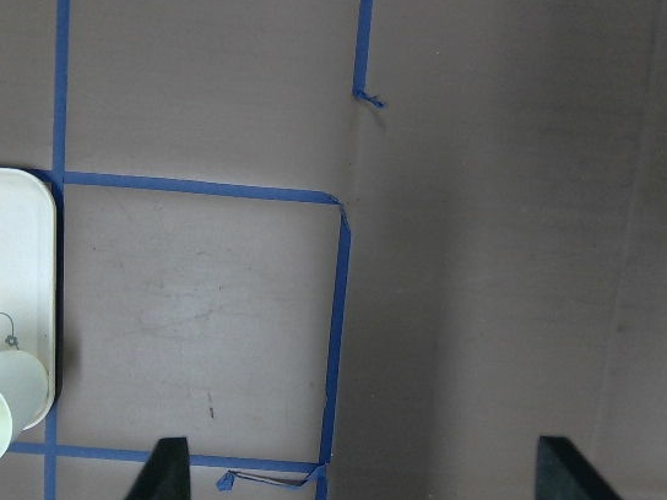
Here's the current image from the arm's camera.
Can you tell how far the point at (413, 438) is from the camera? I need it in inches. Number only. 19.9
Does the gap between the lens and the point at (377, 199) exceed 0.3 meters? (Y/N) Y
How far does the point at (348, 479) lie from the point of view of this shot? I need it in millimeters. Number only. 510
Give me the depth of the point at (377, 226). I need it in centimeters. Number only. 48.0
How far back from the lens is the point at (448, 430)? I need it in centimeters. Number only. 50.7
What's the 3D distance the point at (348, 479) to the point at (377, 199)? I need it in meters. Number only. 0.251
